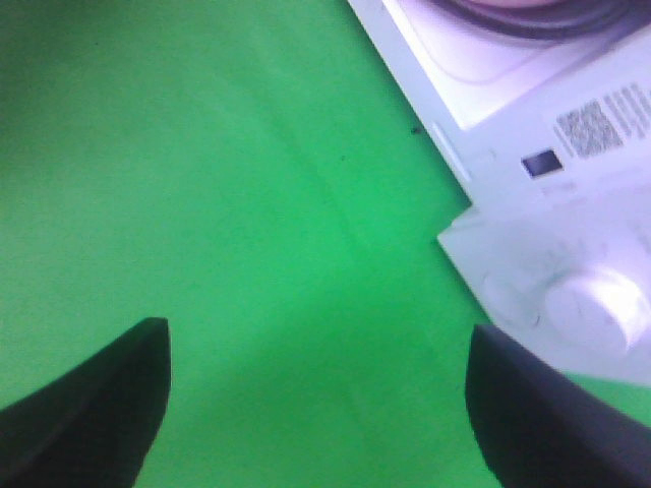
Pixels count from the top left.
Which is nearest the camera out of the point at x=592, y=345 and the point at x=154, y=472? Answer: point at x=592, y=345
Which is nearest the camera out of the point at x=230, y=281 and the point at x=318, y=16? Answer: point at x=230, y=281
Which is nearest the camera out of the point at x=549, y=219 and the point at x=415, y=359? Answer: point at x=549, y=219
